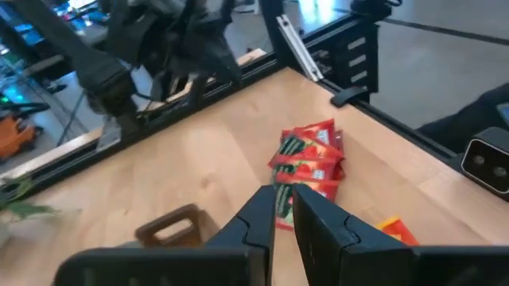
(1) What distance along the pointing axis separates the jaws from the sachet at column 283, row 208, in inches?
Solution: 6.3 in
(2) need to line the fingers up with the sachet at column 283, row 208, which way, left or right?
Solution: right
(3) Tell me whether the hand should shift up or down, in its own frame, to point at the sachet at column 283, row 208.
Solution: down
